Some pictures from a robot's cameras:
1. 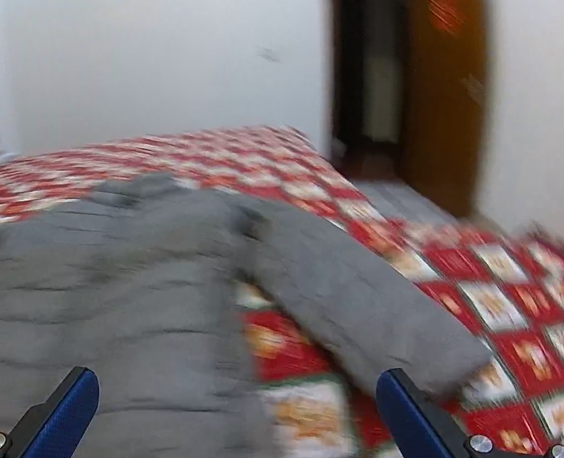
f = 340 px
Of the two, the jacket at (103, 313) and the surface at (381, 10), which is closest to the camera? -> jacket at (103, 313)
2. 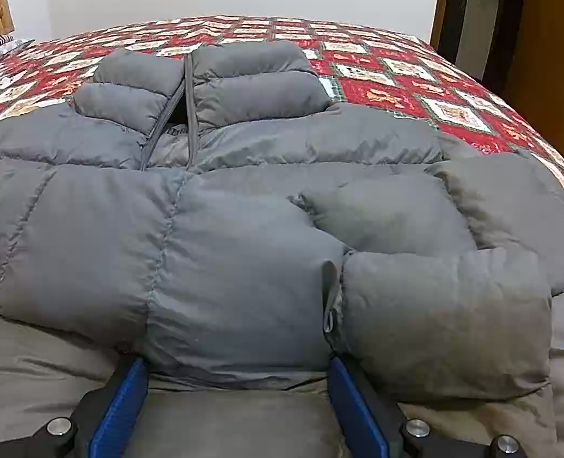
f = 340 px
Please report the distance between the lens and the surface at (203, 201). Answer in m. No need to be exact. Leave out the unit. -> 0.1
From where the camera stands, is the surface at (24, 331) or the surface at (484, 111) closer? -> surface at (24, 331)
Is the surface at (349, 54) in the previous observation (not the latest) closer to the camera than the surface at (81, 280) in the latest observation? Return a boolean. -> false
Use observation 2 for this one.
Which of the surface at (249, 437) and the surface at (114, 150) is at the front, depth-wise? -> surface at (249, 437)
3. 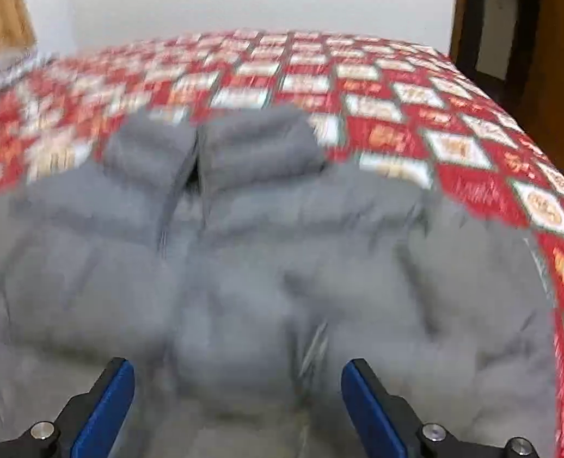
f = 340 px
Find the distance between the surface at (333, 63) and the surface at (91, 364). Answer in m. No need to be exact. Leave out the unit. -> 0.7
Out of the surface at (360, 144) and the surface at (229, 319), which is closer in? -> surface at (229, 319)
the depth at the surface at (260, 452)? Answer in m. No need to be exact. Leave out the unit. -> 0.1
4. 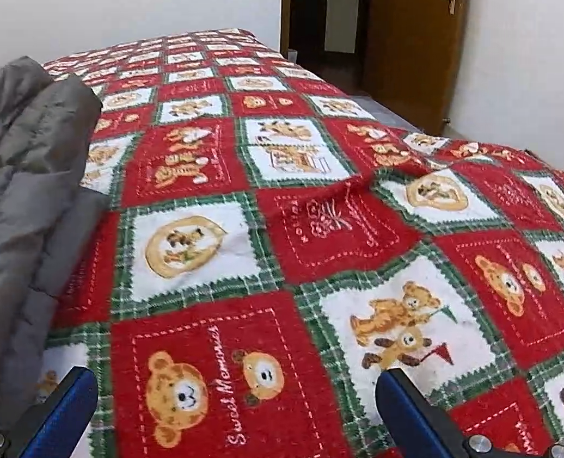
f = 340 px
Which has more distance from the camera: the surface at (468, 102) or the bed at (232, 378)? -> surface at (468, 102)
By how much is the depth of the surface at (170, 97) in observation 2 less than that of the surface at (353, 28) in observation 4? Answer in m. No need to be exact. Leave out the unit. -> 3.3
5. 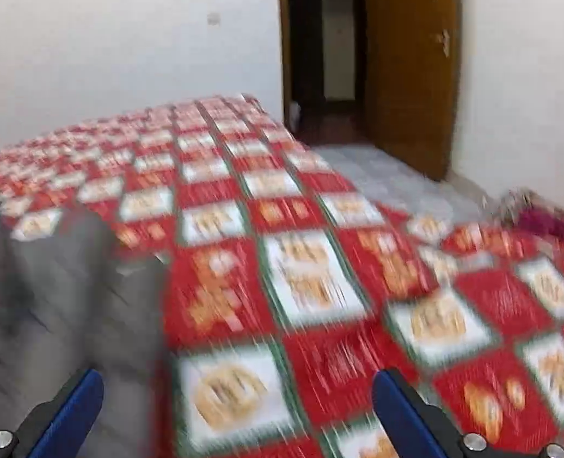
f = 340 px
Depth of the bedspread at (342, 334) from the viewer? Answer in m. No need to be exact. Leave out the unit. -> 0.3
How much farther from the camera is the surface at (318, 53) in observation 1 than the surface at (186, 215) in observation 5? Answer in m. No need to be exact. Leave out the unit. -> 1.8
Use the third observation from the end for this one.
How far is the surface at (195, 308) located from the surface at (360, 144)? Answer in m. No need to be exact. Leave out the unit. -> 0.3
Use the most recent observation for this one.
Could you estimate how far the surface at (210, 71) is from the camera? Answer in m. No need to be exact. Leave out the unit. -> 2.0
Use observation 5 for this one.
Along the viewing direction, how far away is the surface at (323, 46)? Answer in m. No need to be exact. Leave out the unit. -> 3.5
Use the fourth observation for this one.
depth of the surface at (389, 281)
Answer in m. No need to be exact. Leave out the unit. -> 0.2
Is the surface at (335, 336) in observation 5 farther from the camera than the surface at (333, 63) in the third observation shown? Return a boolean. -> false
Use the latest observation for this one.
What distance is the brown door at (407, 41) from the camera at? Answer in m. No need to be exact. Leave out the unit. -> 2.0
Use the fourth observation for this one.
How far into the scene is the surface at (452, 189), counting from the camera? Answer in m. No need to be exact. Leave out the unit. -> 0.2
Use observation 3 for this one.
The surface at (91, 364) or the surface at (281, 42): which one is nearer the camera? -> surface at (91, 364)
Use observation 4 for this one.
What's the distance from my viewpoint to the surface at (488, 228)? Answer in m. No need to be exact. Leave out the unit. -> 0.2
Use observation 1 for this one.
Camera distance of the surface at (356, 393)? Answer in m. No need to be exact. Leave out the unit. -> 0.3
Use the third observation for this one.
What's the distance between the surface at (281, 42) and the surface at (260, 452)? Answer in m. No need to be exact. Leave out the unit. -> 0.9
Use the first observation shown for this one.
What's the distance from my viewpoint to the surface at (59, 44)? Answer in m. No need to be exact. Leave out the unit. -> 1.8
